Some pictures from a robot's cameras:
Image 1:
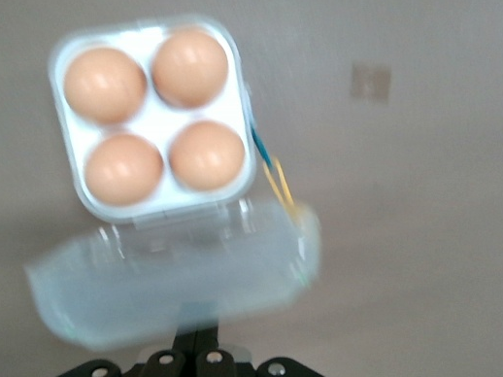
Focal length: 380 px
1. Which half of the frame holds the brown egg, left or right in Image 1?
left
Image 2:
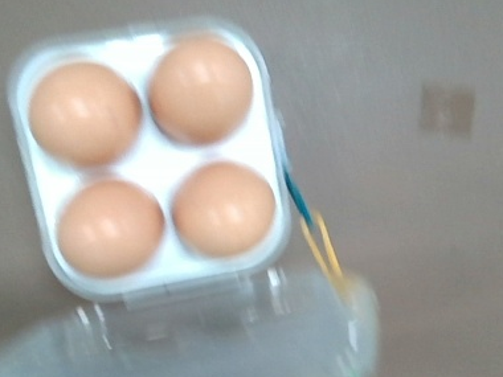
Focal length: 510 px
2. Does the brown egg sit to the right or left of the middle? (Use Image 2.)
left
